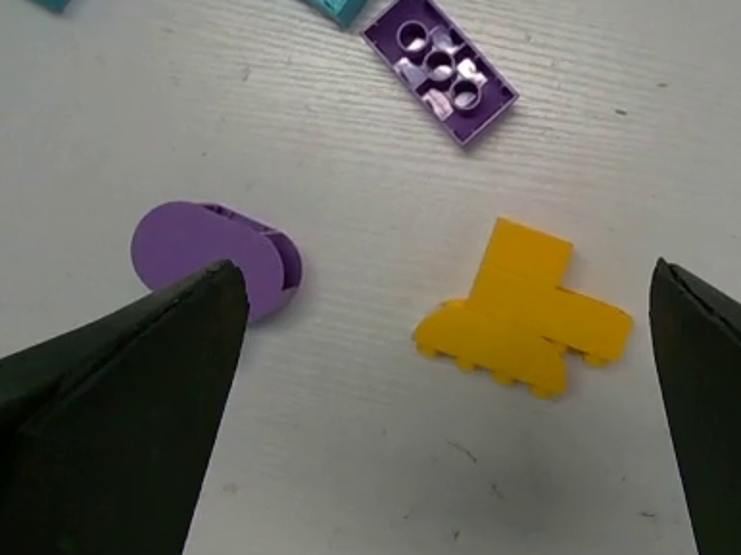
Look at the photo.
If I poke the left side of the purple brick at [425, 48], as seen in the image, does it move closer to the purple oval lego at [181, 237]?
no
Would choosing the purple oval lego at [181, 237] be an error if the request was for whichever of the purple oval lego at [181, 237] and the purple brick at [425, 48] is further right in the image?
yes
